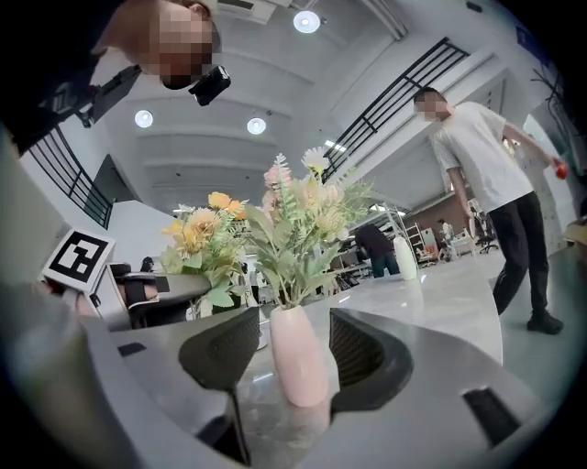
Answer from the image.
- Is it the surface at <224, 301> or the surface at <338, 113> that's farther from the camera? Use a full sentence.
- In this photo, of the surface at <224, 301> and the surface at <338, 113>, the more distant one is the surface at <338, 113>.
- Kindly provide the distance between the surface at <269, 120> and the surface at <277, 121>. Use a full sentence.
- The Euclidean distance from the surface at <269, 120> to the surface at <277, 121> measures 1 ft.
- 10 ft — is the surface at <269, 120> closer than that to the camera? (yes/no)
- no
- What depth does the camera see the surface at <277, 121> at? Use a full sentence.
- The photo places the surface at <277, 121> at a depth of 13 ft.
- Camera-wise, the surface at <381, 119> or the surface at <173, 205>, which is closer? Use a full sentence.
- From the camera's viewpoint, the closer of the surface at <381, 119> and the surface at <173, 205> is the surface at <381, 119>.
